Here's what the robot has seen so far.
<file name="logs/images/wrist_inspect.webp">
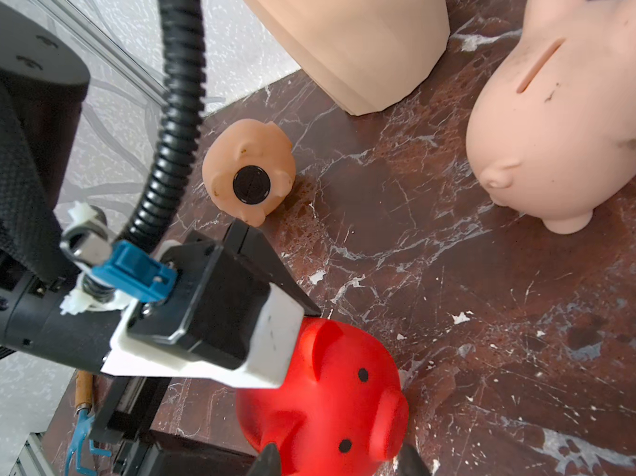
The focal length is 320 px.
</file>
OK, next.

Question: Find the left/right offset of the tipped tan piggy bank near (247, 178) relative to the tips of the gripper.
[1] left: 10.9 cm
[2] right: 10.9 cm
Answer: 1

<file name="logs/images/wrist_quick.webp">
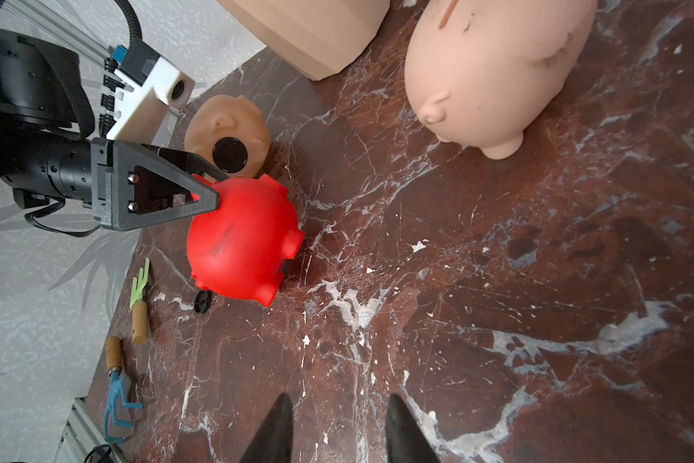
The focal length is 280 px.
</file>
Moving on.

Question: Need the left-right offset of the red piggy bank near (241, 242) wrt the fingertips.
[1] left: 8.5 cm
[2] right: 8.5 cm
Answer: 1

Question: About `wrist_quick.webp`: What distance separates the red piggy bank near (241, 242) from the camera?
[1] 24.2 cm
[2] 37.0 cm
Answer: 1

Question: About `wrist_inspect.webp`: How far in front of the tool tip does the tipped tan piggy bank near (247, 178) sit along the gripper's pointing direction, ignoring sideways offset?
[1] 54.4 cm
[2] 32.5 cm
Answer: 2

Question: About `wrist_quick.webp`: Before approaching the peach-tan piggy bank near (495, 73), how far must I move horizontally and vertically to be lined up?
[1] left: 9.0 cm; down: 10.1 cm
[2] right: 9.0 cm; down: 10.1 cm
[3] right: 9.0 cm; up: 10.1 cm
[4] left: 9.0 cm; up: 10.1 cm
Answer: 3

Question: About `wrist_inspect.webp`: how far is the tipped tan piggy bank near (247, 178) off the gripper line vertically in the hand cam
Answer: Up: 1.4 cm.

